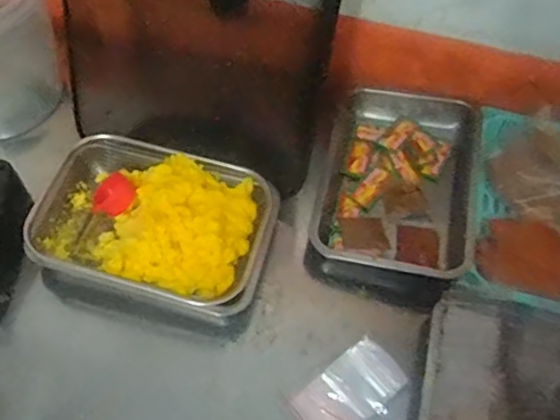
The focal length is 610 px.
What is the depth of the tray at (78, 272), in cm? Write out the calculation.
Edges: (30, 211), (261, 277)
True size ≈ 32.3 cm
Size in pixels = sqrt((261 - 30)^2 + (277 - 211)^2) = 240 px
Distance from the camera = focal length * true size / size in pixels = 610 * 32.3 / 240 = 82.1 cm
